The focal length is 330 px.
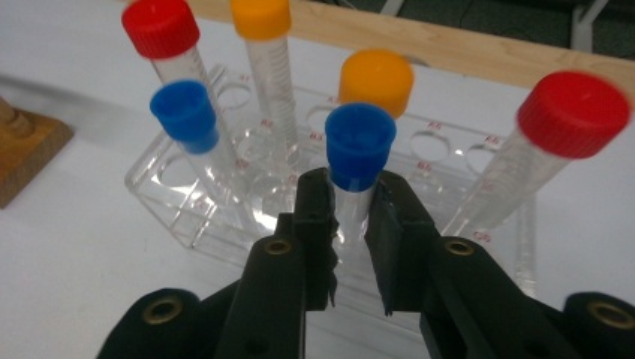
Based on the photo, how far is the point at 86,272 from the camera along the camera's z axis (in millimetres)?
184

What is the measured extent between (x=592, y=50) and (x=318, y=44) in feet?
4.756

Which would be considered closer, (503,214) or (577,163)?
(503,214)

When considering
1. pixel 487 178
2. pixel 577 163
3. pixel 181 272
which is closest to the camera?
pixel 487 178

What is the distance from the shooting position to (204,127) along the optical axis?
9.6 centimetres

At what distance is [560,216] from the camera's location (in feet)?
0.658

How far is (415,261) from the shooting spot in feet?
0.249

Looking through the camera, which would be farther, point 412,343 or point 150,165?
point 412,343

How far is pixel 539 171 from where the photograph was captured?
9.0 cm

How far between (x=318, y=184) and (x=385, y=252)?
25 millimetres

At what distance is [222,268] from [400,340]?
102mm

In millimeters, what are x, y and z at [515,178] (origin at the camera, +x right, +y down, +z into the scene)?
(59, 0, 96)

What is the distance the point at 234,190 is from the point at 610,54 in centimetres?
163.9

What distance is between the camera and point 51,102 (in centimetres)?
26.1

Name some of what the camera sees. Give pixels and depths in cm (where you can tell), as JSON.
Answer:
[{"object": "clear rack", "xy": [187, 217]}, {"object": "blue-capped tube", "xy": [360, 142], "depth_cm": 7.0}]

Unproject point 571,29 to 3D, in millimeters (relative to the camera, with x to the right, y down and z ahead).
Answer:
(1029, -607, 1308)

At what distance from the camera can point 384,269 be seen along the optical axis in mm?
84

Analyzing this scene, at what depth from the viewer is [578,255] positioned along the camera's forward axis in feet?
0.615
